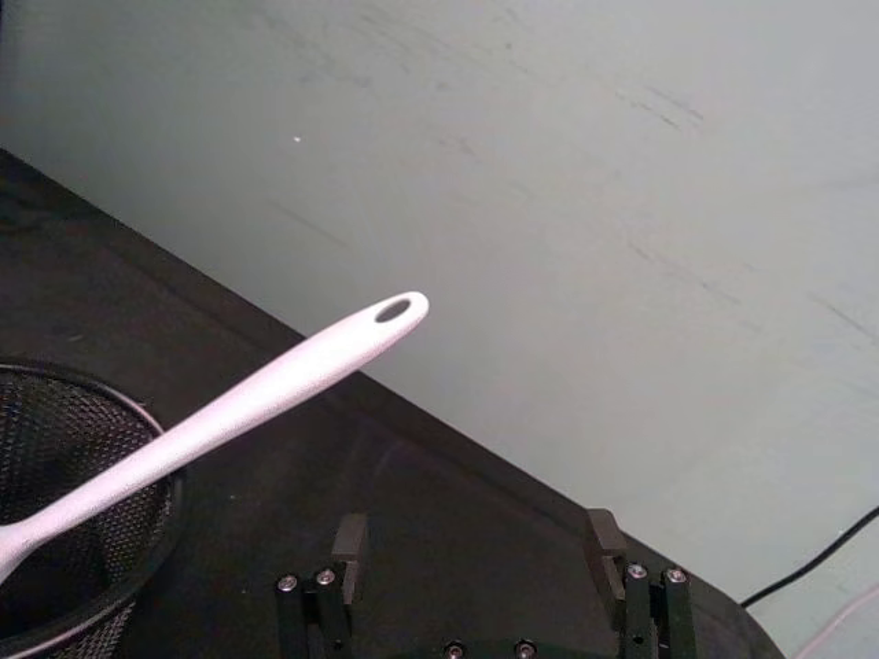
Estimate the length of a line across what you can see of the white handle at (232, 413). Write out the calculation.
True size ≈ 13.0 cm
Endpoints: (28, 533), (426, 299)
Size in pixels = √((426 − 28)² + (533 − 299)²) = 462 px
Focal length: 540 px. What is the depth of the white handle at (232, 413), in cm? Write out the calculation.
Depth = focal length × true size / size in pixels = 540 × 13.0 / 462 = 15.2 cm
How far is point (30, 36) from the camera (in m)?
0.69
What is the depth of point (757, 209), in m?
0.58
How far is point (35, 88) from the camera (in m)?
0.72
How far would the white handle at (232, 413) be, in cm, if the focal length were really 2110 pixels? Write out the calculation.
Depth = focal length × true size / size in pixels = 2110 × 13.0 / 462 = 59.4 cm
